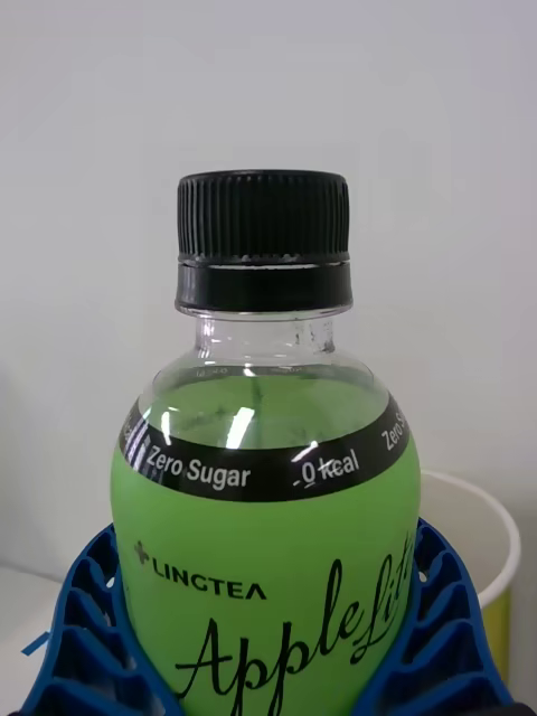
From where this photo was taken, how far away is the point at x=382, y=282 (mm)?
The distance from the camera to the point at x=382, y=282 is 348 mm.
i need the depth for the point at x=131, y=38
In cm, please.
Measured from the camera, the point at x=131, y=38 is 38.5 cm away.
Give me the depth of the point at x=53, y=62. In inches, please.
The depth of the point at x=53, y=62 is 16.5 in.
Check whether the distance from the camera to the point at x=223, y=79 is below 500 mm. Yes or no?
yes
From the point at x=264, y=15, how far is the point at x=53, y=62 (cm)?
Straight-line distance, the point at x=264, y=15 to the point at x=53, y=62: 21.7 cm.
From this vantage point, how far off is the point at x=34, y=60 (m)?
The point at x=34, y=60 sits 0.426 m from the camera.
